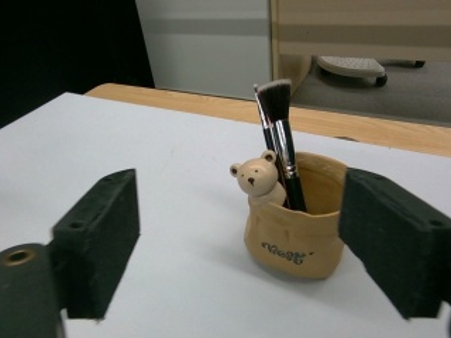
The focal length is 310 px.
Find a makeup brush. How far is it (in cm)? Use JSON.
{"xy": [272, 93], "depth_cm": 23.4}
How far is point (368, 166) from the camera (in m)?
0.333
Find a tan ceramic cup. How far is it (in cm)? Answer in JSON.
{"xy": [293, 242], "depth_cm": 21.5}
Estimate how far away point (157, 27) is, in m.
1.637
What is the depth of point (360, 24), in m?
1.218
